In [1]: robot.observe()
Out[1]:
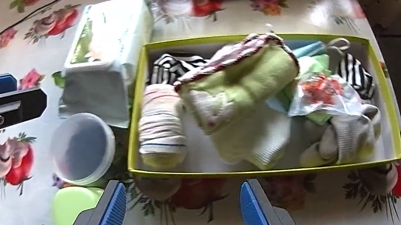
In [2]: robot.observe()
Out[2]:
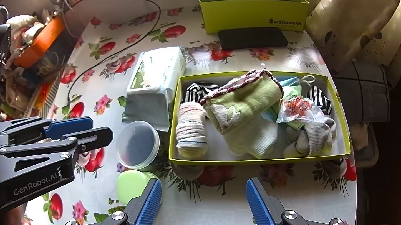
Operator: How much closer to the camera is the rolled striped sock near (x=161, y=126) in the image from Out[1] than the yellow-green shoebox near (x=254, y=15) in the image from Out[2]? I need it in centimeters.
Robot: 8.2 cm
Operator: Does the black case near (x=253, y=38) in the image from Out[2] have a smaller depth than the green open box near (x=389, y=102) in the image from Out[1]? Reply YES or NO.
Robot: NO
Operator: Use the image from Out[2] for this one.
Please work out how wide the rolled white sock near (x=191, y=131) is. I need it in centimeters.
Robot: about 4.4 cm
